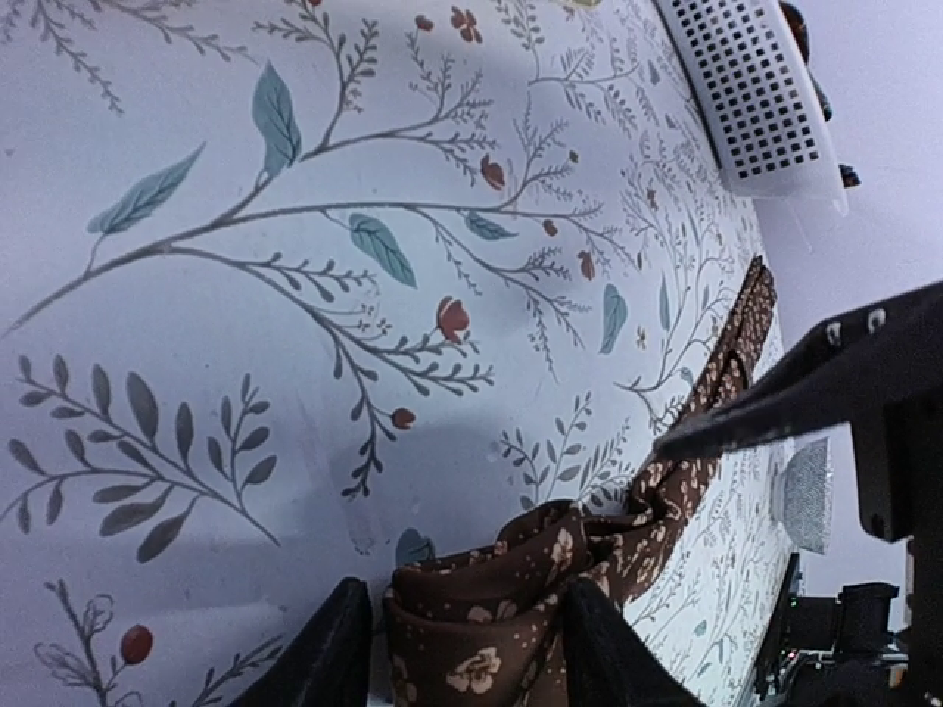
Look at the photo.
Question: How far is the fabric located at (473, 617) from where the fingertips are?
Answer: 1.9 centimeters from the fingertips.

